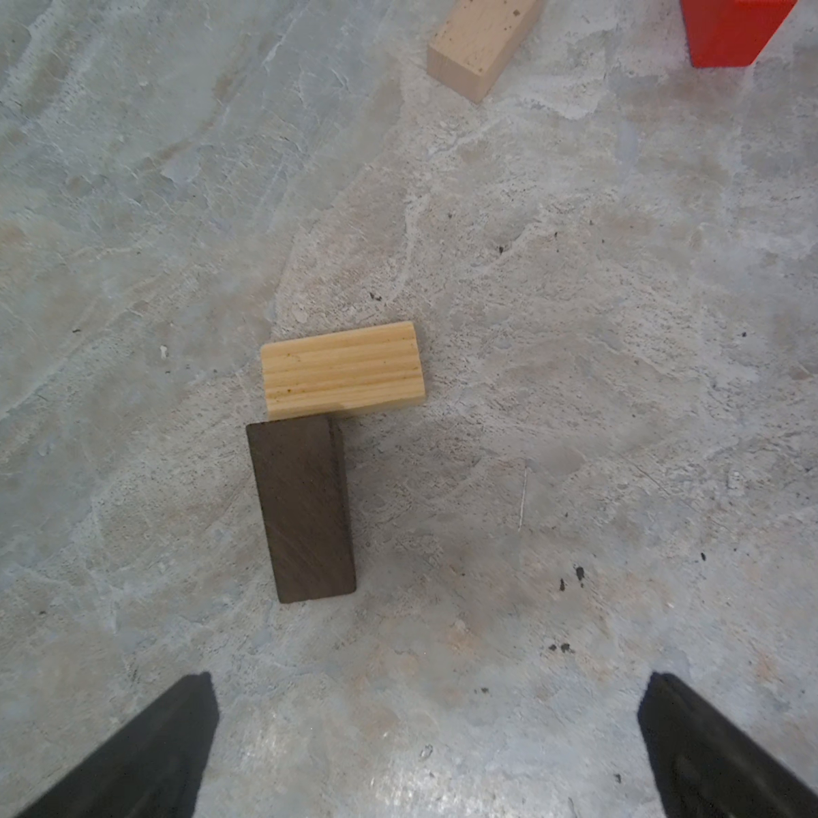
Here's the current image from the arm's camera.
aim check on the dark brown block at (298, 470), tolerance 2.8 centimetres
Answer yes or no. No
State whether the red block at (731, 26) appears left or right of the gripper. The answer is right.
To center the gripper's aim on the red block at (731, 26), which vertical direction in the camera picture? Up in the wrist-cam view.
